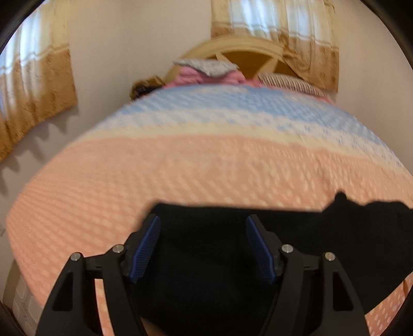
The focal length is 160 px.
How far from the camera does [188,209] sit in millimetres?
162

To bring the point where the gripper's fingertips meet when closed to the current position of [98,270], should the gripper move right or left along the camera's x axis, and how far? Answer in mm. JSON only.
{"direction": "left", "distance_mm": 52}

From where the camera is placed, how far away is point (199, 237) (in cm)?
13.8

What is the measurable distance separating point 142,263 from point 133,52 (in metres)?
2.257

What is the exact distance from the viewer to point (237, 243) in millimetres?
131

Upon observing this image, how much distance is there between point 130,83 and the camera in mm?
1652

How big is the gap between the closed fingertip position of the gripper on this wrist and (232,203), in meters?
0.070

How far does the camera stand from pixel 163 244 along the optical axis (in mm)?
132

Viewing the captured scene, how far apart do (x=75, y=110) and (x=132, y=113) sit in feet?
3.317

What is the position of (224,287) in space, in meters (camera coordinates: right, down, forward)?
(0.018, 0.087, 0.100)

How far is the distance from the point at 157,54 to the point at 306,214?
204.7 centimetres

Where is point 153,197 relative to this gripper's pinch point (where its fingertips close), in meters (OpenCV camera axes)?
(-0.063, -0.007, 0.073)

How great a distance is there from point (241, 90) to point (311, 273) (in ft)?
3.281

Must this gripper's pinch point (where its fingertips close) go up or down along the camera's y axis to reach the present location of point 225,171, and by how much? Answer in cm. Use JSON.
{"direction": "up", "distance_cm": 4.2}

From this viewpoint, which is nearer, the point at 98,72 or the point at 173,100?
the point at 173,100

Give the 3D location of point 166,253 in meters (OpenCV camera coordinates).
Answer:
(-0.031, 0.068, 0.125)

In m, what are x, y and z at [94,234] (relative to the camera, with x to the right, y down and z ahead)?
(-0.133, 0.072, 0.155)

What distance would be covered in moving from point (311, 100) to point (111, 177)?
1184 millimetres

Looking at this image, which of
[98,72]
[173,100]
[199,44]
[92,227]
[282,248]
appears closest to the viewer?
[282,248]

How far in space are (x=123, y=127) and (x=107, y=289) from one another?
49.3 centimetres

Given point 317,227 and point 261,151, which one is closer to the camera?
point 317,227

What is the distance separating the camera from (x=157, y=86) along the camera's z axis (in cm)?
138.1

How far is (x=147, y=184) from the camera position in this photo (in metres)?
0.224

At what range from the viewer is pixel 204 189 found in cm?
21.1

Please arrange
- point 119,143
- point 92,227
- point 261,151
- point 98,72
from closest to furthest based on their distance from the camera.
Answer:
point 92,227
point 261,151
point 119,143
point 98,72

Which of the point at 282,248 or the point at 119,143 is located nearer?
the point at 282,248

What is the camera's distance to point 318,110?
0.585 m
